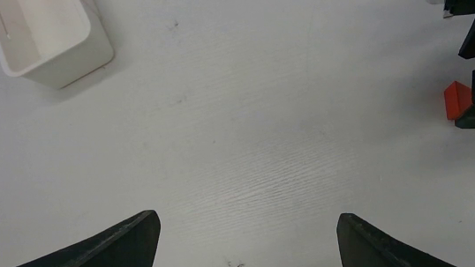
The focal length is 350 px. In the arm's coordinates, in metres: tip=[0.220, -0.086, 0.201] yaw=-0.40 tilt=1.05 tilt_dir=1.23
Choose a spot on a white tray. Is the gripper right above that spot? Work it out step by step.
White tray: at (41, 15)
Spot straight below the gripper: (277, 229)
Offset right in the picture ≈ -0.277 m
Offset up in the picture ≈ 0.251 m
Picture right, in the arm's axes = (cos(yaw), sin(yaw)) = (cos(-0.40), sin(-0.40)) = (0.921, -0.389)
Picture up, in the arm's axes = (-sin(yaw), cos(yaw)) = (0.389, 0.921)
Move = offset right × picture right + offset up × picture up = -0.277 × (0.921, -0.389) + 0.251 × (0.389, 0.921) = (-0.157, 0.339) m
New position = tip + move = (0.220, -0.086) + (-0.157, 0.339) = (0.063, 0.253) m
Length of the move = √((-0.157)² + 0.339²) = 0.374 m
Lined up (within 0.02 m)? 0.374 ≥ 0.02, so no
